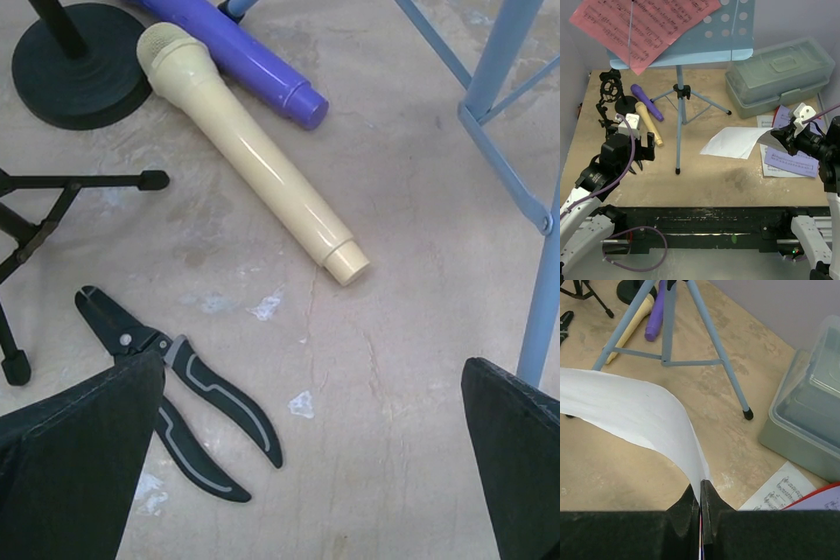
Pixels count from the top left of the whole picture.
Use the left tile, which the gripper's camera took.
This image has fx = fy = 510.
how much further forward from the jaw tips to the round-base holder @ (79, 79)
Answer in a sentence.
For the fingertips to be even with the round-base holder @ (79, 79), the arm must advance 28 cm.
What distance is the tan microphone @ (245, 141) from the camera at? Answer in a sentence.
Along the camera's viewing axis, the tan microphone @ (245, 141) is 34 cm out.
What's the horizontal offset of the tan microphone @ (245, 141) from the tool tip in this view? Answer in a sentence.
Measured left/right from the fingertips, the tan microphone @ (245, 141) sits 6 cm left.
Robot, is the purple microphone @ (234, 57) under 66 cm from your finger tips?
Yes
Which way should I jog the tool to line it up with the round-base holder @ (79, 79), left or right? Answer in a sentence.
With respect to the fingers, the round-base holder @ (79, 79) is located on the left.
